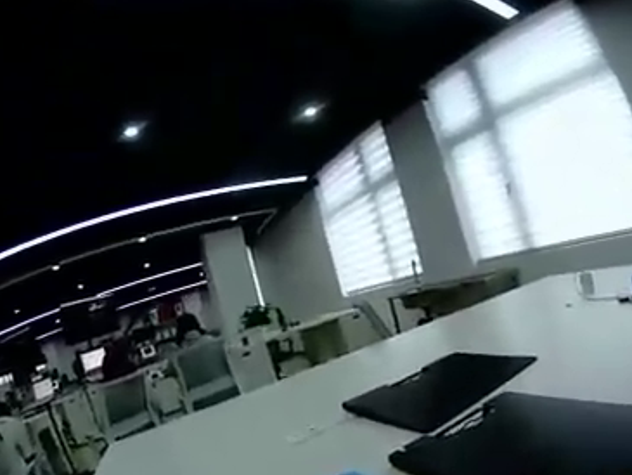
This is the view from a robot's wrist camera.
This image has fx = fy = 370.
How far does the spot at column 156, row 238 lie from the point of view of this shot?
Estimated at 590.3 centimeters.
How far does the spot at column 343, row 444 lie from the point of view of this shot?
Estimated at 50.2 centimeters.
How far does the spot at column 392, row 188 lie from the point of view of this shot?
Estimated at 391.9 centimeters.
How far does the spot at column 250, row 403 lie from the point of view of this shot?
Estimated at 96.8 centimeters.
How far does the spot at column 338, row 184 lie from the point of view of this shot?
Estimated at 492.4 centimeters.
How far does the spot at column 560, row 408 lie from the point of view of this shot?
Estimated at 34.6 centimeters.
